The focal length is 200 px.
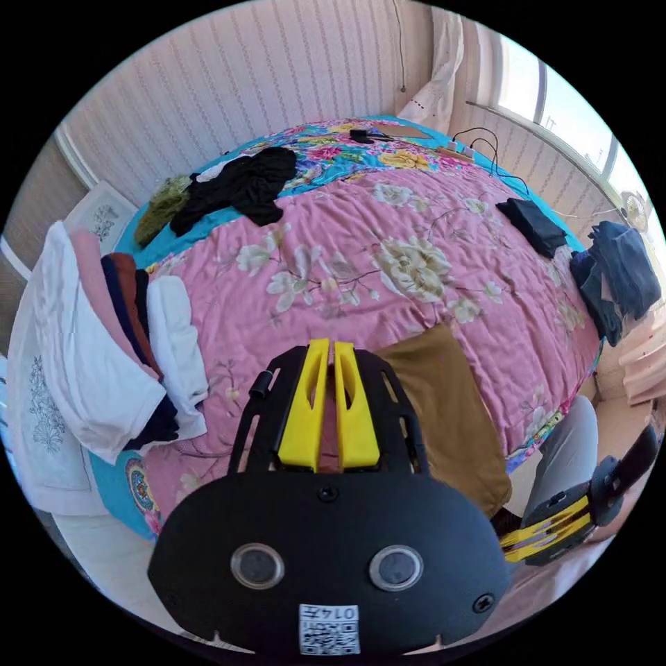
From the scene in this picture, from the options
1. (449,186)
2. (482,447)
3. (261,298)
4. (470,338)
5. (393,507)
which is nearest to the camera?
(393,507)

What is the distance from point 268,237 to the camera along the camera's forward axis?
451 millimetres

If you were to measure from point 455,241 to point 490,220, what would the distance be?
0.215 meters

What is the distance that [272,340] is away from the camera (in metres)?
0.361

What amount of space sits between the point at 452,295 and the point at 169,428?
0.597 meters

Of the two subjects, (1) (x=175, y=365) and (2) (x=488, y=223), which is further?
(2) (x=488, y=223)

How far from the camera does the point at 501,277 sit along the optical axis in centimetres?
35.4

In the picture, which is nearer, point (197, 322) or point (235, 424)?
point (235, 424)

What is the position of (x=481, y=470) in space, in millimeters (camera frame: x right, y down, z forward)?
(260, 229, 239)

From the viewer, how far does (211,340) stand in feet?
1.217

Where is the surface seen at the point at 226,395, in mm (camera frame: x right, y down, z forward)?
(-203, 103, 325)

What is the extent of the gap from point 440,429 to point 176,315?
54.7 centimetres

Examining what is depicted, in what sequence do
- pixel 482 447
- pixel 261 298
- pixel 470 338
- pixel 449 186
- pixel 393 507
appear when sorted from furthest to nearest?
1. pixel 449 186
2. pixel 261 298
3. pixel 470 338
4. pixel 482 447
5. pixel 393 507

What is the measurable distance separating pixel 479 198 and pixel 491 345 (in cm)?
55.0

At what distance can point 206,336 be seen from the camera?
14.79 inches

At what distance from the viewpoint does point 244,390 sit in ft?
1.069

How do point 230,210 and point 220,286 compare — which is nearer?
point 220,286

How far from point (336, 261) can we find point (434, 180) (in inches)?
21.37

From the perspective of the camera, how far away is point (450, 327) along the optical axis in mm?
330

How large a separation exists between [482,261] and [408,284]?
0.725ft

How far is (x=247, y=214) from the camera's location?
508 mm

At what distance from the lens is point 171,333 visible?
30.8cm

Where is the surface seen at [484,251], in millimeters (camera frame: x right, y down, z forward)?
(383, -226, 381)
